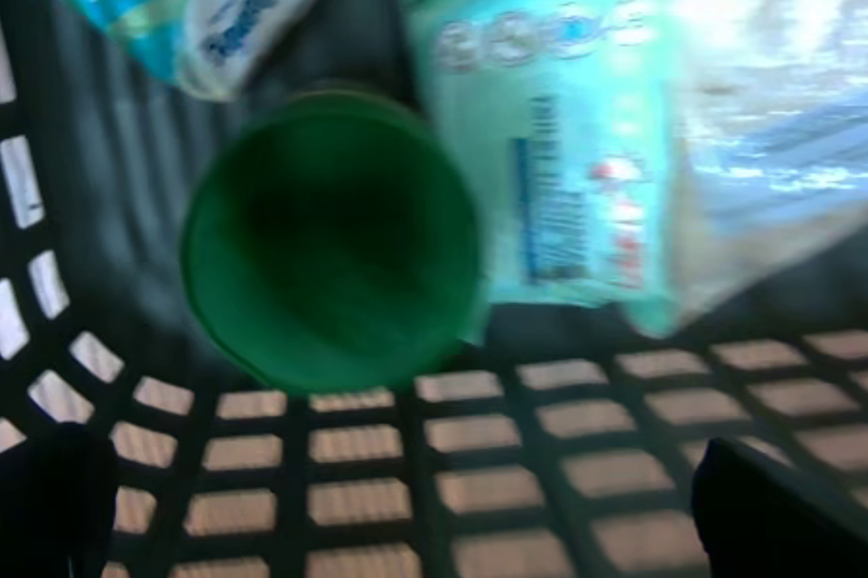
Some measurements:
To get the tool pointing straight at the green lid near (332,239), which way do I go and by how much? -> Relative to where the gripper currently aims, the green lid near (332,239) lies 0.5 inches to the left and 0.5 inches up.
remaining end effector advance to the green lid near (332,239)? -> Measured along the approach axis, the fingertips are short of the green lid near (332,239) by 2.1 inches.
